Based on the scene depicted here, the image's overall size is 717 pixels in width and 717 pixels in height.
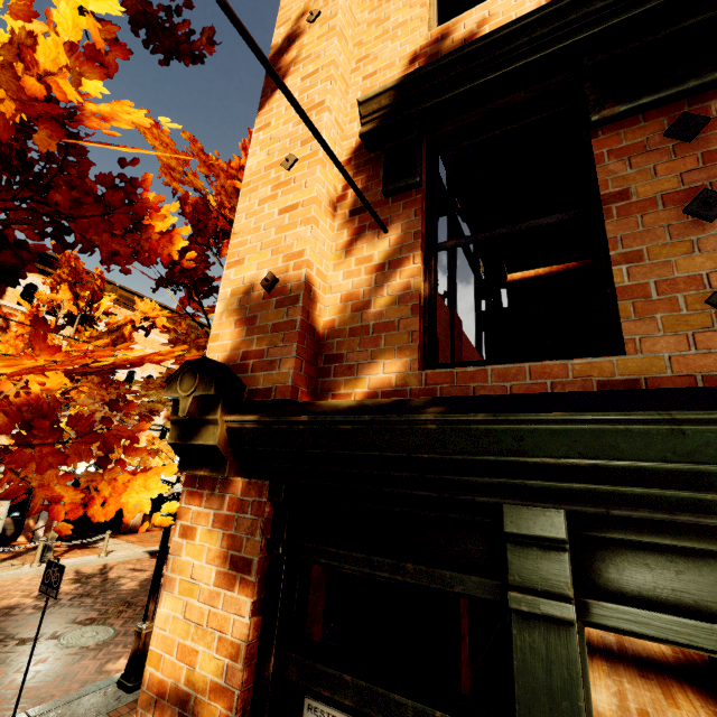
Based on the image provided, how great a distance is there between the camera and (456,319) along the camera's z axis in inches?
300

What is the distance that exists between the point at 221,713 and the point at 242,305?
8.16 feet

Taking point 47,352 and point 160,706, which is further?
point 160,706

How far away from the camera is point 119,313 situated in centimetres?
1859

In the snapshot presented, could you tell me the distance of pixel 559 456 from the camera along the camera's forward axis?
144 cm

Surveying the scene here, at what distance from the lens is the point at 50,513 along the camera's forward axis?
5.56 ft

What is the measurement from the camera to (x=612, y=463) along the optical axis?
4.48 feet

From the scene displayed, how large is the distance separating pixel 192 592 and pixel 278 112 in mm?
3982

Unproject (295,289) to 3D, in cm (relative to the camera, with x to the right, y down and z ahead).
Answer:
(-45, -49, 254)

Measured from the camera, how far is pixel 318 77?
322 centimetres

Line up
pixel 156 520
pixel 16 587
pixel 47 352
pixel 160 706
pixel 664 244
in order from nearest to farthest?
pixel 47 352
pixel 664 244
pixel 156 520
pixel 160 706
pixel 16 587

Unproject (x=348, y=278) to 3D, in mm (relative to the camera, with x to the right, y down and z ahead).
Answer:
(-71, -594, 2658)

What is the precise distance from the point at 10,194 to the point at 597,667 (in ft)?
40.0

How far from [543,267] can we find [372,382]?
17253 millimetres

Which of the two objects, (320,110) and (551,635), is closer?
(551,635)

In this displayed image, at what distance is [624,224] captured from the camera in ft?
6.05

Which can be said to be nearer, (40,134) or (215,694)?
(40,134)

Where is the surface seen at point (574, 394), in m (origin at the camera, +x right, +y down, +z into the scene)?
(0.93, 0.16, 1.55)

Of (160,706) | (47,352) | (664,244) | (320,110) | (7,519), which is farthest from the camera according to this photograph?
(7,519)

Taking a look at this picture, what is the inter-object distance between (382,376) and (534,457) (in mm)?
1016

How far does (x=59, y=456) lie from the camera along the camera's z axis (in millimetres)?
1673

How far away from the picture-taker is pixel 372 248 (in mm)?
2635

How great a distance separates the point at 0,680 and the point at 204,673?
734 cm
